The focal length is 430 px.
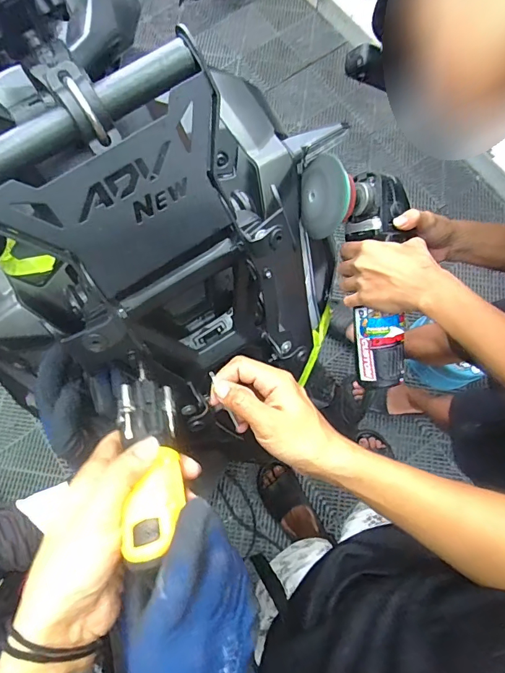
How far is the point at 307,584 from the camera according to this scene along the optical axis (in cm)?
53.2

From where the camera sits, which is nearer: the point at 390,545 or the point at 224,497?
the point at 390,545

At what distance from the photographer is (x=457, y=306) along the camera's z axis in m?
0.458

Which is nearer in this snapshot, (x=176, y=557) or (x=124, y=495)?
(x=176, y=557)

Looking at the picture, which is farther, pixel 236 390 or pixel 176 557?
pixel 236 390

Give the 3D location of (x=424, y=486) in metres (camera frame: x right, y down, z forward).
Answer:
(0.141, 0.123, 0.351)

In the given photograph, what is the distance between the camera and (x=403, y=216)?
1.766 ft

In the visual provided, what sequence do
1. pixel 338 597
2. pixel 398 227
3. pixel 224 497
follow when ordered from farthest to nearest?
1. pixel 224 497
2. pixel 398 227
3. pixel 338 597

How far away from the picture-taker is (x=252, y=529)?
1.288 meters

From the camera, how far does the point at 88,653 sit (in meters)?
0.261

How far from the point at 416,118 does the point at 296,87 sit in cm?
127.1

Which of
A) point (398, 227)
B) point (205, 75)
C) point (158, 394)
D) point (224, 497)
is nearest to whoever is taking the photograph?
point (205, 75)

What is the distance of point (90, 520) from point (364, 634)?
0.235 meters

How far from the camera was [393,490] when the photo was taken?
353mm

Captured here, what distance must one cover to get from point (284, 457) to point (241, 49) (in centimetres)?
192.5

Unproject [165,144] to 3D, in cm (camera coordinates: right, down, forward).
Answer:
(-5.6, -12.3, 27.3)

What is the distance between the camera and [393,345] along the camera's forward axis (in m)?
0.568

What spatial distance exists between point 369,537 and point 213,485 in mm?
843

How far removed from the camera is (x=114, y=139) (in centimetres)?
26.3

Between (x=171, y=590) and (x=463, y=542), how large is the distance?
0.787 ft

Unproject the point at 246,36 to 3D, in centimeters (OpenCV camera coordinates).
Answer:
(-2.5, -126.3, 179.5)

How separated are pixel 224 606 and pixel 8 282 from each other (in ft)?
1.265

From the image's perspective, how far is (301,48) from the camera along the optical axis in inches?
69.64
